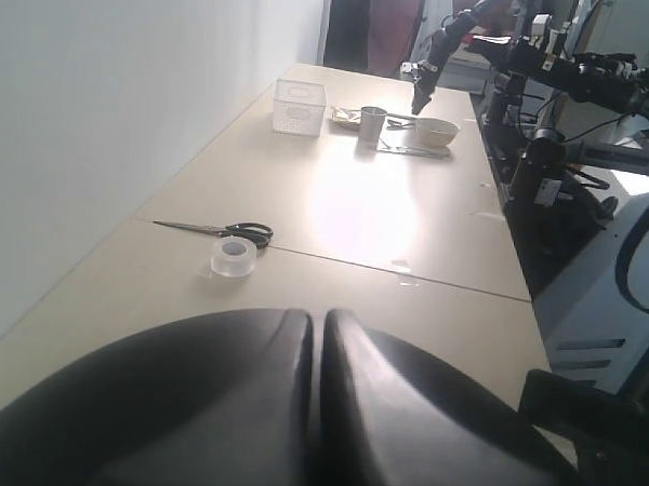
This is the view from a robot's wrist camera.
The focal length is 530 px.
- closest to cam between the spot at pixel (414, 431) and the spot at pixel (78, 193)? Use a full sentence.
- Comparing how far the spot at pixel (414, 431) and the spot at pixel (78, 193) are from the camera, the nearer is the spot at pixel (414, 431).
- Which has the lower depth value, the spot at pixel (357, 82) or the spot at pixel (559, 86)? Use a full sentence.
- In the comparison between the spot at pixel (357, 82) and the spot at pixel (559, 86), the closer to the camera is the spot at pixel (559, 86).
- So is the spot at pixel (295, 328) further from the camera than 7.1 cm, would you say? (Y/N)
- Y.
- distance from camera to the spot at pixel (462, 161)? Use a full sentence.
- The camera depth at the spot at pixel (462, 161) is 131.4 cm.
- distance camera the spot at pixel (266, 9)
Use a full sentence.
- The camera's distance to the spot at pixel (266, 9) comes out to 137.9 cm.
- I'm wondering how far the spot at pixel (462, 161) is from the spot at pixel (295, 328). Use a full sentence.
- A string stretched from the spot at pixel (295, 328) to the spot at pixel (462, 161) would measure 127.9 cm.
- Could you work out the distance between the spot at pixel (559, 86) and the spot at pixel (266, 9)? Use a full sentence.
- The distance from the spot at pixel (559, 86) to the spot at pixel (266, 9) is 76.8 cm.
